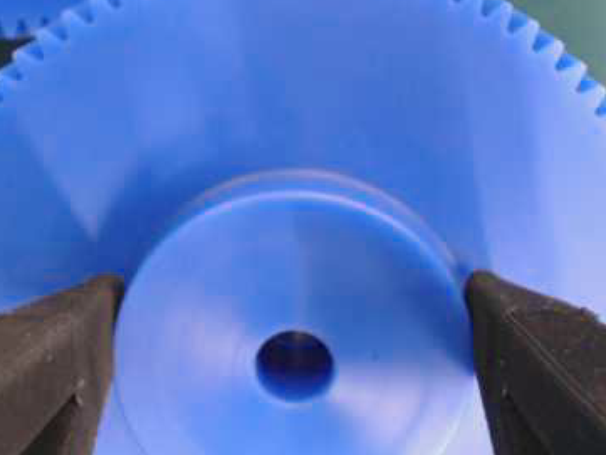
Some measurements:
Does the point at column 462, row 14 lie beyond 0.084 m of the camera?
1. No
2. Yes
2.
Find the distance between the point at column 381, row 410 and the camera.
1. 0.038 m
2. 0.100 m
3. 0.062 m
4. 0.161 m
4.
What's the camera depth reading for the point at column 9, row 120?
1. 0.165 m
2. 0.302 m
1.
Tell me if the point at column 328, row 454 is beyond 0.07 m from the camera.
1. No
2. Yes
2.
